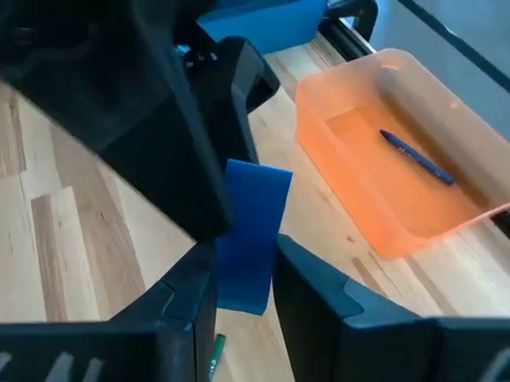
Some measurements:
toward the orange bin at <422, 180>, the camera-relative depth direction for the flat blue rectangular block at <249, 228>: farther
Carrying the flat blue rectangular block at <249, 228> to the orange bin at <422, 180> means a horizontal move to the right in the frame.
